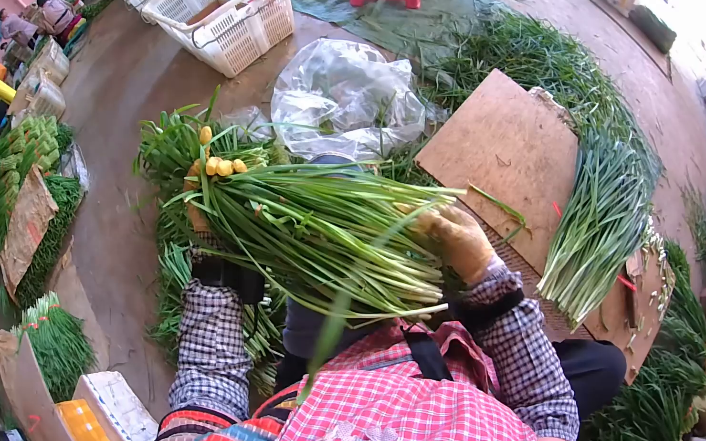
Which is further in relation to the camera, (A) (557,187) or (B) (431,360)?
(A) (557,187)

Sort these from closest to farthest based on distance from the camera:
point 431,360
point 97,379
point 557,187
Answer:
point 431,360 < point 557,187 < point 97,379

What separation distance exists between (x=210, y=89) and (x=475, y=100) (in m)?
1.127

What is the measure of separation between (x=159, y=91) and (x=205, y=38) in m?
0.631

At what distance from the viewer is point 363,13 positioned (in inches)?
44.93

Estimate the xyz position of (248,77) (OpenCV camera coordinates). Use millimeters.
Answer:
(-443, -624, 1099)

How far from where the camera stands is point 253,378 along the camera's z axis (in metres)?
0.729

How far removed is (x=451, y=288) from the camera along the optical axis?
0.412 metres

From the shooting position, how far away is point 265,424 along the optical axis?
188 mm

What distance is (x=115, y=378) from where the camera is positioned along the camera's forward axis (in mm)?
760

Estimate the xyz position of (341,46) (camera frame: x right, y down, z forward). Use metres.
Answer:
(-0.037, -0.621, 0.911)

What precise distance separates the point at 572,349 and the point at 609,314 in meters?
0.148

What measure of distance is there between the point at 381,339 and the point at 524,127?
0.515 meters

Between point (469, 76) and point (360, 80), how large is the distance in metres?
0.436

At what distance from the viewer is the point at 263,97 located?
105.9cm

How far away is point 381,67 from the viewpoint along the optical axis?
2.972 feet

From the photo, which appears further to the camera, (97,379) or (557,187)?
(97,379)

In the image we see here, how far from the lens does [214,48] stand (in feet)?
2.879

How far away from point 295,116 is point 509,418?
2.764ft

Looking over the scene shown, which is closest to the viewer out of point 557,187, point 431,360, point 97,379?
point 431,360

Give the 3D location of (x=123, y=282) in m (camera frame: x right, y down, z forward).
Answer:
(-0.940, 0.239, 0.910)

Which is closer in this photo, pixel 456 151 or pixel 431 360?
pixel 431 360

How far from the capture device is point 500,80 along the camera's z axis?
55.8 centimetres
